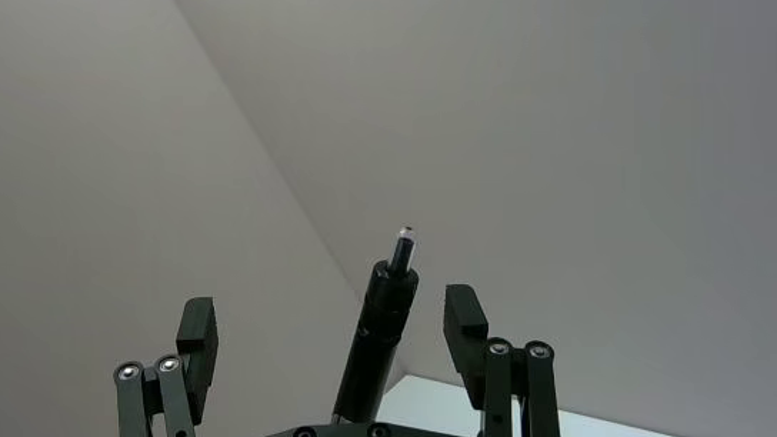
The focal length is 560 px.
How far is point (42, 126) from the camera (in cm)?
64.0
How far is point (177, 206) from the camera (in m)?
0.705
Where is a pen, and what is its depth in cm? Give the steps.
Pixel: (380, 334)
Endpoints: (358, 321), (402, 334)
Apparent size = √((402 − 358)² + (334 − 321)²) = 46 px
True size ≈ 1.2 cm
Distance = focal length × true size ÷ apparent size = 560 × 1.2 ÷ 46 = 14.6 cm
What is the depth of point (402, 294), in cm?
13.6
